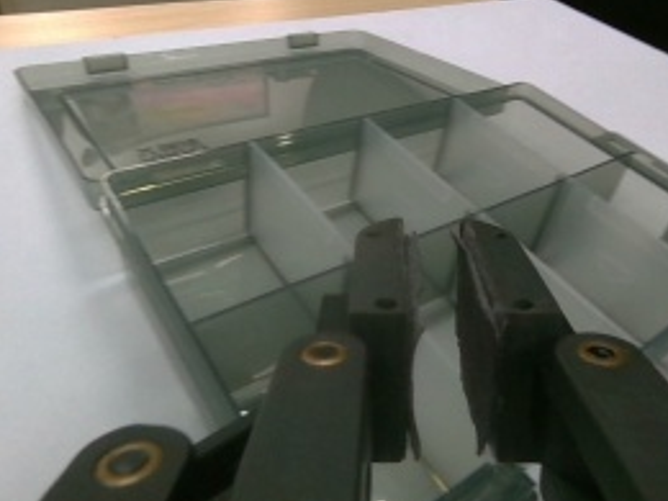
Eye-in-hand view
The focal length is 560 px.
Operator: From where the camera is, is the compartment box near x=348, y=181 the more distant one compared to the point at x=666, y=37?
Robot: No.
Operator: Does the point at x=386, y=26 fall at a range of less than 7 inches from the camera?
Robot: No.
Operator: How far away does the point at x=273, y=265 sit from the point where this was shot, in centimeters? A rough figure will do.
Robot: 20 centimeters from the camera.
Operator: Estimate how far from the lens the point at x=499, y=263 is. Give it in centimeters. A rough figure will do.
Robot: Estimated at 7 centimeters.
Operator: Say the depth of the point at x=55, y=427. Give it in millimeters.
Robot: Estimated at 155 millimeters.
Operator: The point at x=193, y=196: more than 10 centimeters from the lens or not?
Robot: Yes.
